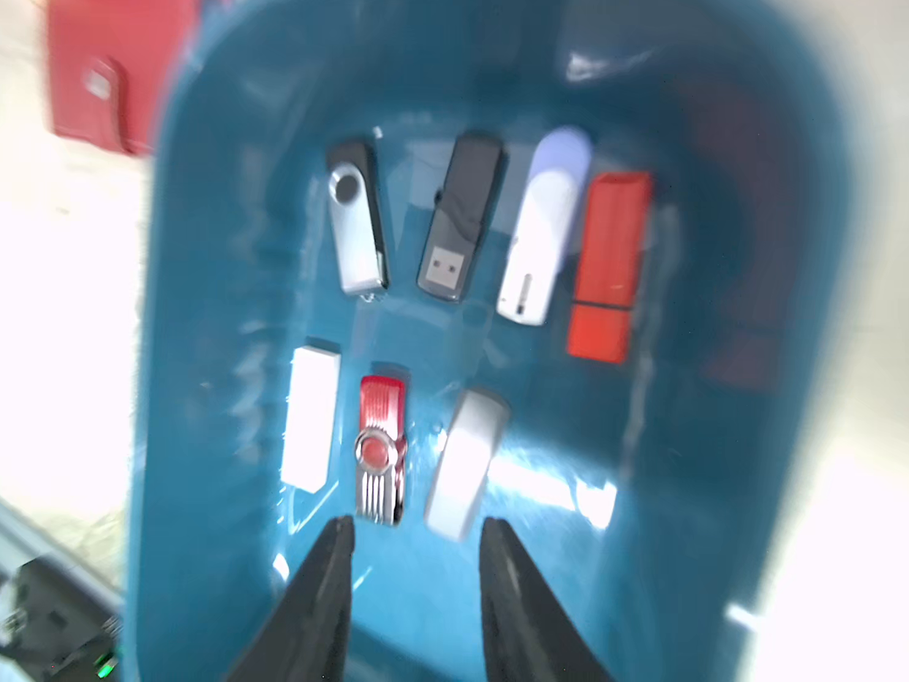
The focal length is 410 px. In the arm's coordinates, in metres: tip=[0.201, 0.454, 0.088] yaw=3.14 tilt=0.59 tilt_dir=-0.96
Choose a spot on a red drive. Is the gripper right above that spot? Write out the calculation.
Red drive: pixel (621, 193)
Spot straight below the gripper: (481, 459)
Error right in the image ≈ 0.047 m
Error up in the image ≈ 0.086 m
Image right, in the arm's axes = (cos(yaw), sin(yaw)) = (cos(3.14), sin(3.14)) = (-1.000, 0.002)
Image up, in the arm's axes = (-sin(yaw), cos(yaw)) = (-0.002, -1.000)
Move = error right × image right + error up × image up = 0.047 × (-1.000, 0.002) + 0.086 × (-0.002, -1.000) = (-0.047, -0.086) m
Goal = tip + move = (0.201, 0.454) + (-0.047, -0.086) = (0.154, 0.368) m
Distance to move = √((-0.047)² + (-0.086)²) = 0.098 m
Lined up (within 0.02 m)? 0.098 ≥ 0.02, so no
